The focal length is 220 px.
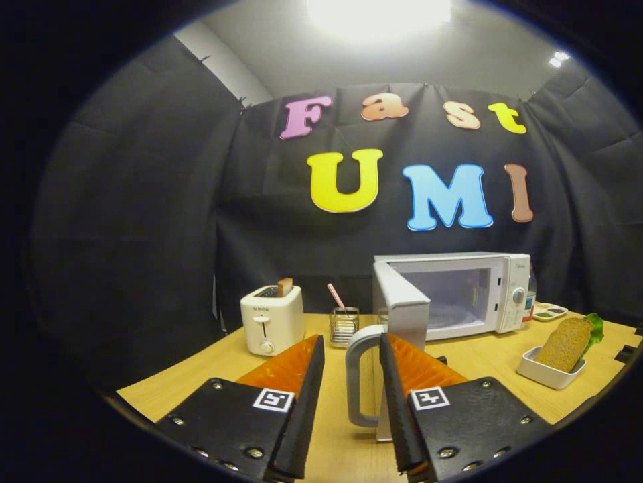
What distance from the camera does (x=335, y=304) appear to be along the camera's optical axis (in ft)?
2.722

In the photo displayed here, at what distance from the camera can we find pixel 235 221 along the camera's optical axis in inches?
37.19

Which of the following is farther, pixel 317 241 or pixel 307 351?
pixel 317 241

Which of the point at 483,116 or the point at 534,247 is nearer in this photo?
the point at 534,247

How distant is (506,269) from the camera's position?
389 millimetres

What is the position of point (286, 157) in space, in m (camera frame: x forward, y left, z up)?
(0.929, 0.171, 0.438)

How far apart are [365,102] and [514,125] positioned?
0.816m

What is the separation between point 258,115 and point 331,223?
87.8 centimetres

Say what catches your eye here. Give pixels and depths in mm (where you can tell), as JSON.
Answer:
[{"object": "small sauce dish", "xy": [550, 312]}, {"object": "small wire holder", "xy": [343, 325]}, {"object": "white toaster", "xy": [272, 318], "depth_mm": 445}, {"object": "wooden table", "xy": [488, 359], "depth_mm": 303}, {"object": "small white dish", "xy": [545, 372]}, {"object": "bottle", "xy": [529, 295], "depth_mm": 362}]

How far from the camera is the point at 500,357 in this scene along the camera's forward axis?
28.7 cm

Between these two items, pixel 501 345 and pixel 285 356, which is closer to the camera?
pixel 285 356

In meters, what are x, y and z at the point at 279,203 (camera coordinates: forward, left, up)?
(0.899, 0.178, 0.181)

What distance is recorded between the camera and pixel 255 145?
3.218ft

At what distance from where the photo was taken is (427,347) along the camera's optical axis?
0.437 metres

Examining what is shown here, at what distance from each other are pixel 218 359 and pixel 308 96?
1384 mm

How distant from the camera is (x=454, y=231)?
2.316 feet

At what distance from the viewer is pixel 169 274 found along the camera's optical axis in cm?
68.2

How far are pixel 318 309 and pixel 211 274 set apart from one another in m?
0.513
